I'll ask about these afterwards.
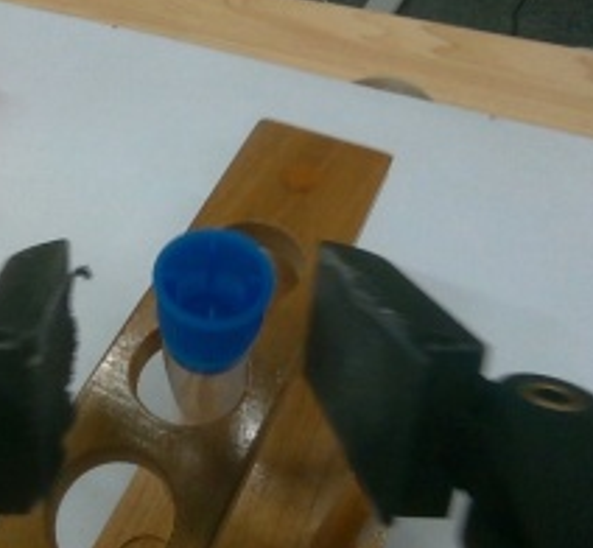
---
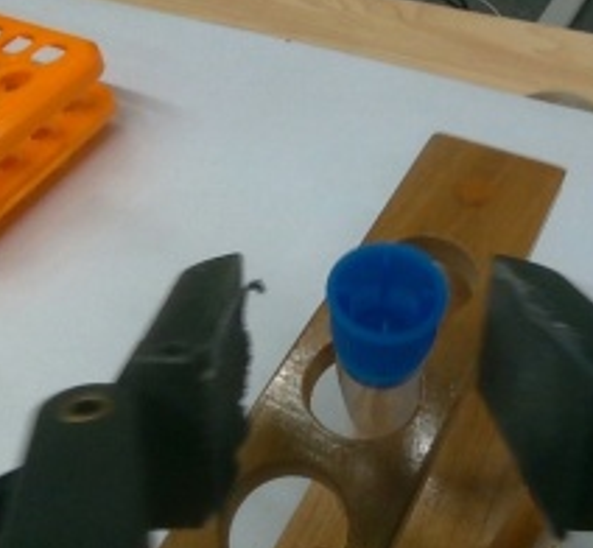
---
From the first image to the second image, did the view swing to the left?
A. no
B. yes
B
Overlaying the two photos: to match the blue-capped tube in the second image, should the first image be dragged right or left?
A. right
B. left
A
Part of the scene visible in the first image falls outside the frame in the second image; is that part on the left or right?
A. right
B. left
A
